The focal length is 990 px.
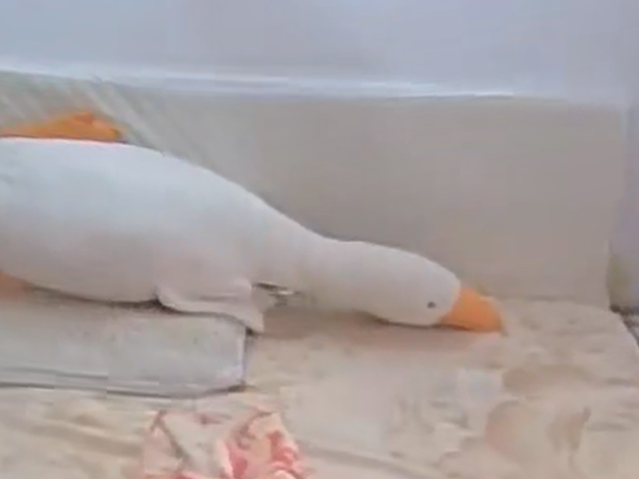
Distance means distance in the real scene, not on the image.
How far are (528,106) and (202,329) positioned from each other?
0.93 metres

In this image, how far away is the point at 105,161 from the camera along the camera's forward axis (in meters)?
1.83

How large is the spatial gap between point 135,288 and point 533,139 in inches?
39.14

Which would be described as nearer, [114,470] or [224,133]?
[114,470]

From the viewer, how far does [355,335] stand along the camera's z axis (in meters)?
2.00

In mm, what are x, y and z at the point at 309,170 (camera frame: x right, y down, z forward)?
(-26, -164, 2327)

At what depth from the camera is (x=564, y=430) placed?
6.000 ft

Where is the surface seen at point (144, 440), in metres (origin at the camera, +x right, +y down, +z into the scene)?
(-0.294, 0.338, 1.647)

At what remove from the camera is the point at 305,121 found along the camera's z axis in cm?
228.9

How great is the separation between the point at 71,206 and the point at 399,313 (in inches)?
27.25

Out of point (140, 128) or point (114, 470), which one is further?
point (140, 128)

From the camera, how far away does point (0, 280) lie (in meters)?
1.88

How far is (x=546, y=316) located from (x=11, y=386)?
44.21 inches

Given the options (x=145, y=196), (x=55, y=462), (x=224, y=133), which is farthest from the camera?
(x=224, y=133)

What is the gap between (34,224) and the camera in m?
1.85

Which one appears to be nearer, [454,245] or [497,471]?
[497,471]

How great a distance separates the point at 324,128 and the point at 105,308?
727mm

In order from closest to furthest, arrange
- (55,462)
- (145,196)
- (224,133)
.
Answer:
(55,462), (145,196), (224,133)

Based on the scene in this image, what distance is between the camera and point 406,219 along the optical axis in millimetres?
2378

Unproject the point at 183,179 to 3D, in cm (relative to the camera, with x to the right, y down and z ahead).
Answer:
(-26.1, -11.6, 187.3)

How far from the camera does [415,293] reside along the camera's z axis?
79.72 inches

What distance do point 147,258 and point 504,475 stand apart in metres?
0.75

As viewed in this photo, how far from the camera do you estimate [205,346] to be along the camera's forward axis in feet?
6.13
